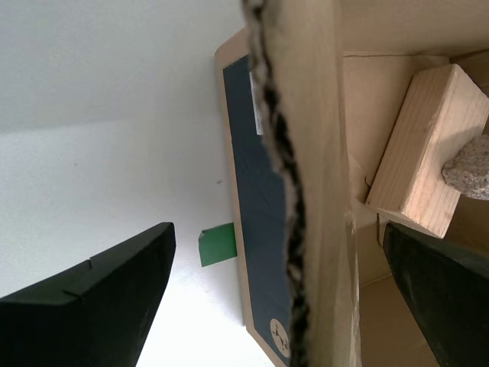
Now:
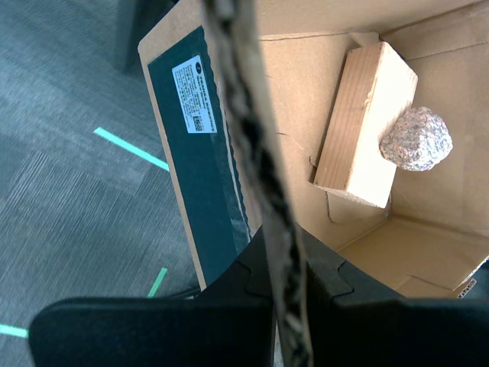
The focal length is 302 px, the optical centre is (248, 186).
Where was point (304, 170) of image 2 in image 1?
[358, 189]
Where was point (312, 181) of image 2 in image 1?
[364, 201]
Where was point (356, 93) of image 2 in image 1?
[420, 114]
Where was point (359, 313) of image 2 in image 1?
on the gripper
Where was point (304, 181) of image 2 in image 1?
[357, 200]
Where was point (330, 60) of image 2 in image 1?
[395, 80]
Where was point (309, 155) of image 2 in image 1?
[365, 174]
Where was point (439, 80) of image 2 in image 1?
out of view
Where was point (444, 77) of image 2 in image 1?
out of view
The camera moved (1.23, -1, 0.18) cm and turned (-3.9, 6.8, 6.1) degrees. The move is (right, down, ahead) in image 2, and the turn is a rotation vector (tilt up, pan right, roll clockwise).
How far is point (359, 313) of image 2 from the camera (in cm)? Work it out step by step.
Match in image 1: it moves with the camera, so can't triangulate
Depth by eye ≈ 4.6 cm
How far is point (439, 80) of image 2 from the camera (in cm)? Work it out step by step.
Match in image 1: out of view, so can't triangulate
Depth by eye ≈ 25.5 cm
